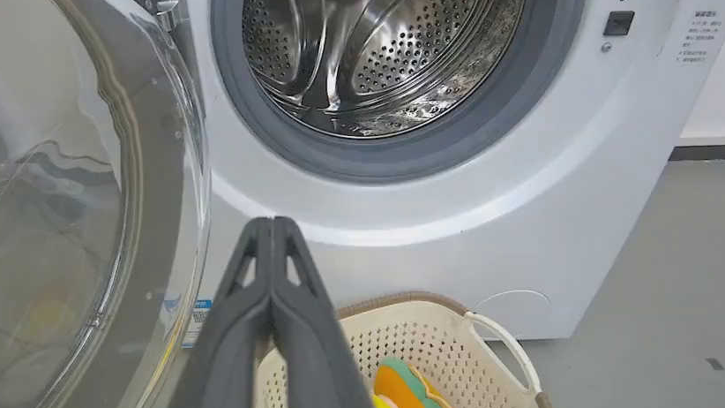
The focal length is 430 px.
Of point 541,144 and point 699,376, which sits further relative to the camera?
point 699,376

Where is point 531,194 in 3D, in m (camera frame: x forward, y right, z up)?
(0.532, 0.188, 0.010)

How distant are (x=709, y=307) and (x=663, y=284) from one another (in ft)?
0.235

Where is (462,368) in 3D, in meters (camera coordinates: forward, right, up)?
(0.587, 0.125, -0.213)

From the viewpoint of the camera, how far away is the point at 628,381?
2.282 ft

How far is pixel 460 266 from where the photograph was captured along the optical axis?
585 millimetres

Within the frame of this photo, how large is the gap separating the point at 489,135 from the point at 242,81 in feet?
0.882

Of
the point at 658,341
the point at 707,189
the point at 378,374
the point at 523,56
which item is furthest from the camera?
the point at 707,189

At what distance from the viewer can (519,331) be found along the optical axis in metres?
0.688

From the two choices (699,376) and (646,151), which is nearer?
(646,151)

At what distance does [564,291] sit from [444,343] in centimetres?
18.1

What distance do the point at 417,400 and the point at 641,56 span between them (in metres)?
0.436

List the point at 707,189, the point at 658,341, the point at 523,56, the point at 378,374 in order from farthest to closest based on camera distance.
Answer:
the point at 707,189, the point at 658,341, the point at 378,374, the point at 523,56

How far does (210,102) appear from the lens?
42.5 centimetres

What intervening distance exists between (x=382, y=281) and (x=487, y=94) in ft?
0.854

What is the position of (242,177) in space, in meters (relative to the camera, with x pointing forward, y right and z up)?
(0.486, -0.140, 0.031)

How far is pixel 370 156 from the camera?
50.8 cm

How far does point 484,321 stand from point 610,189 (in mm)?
206

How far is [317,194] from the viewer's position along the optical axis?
1.686 feet

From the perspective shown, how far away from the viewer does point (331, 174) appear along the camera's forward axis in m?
0.502

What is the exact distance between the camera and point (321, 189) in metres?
0.512

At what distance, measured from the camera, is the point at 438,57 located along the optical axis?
2.310ft

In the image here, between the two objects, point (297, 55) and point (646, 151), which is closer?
point (646, 151)
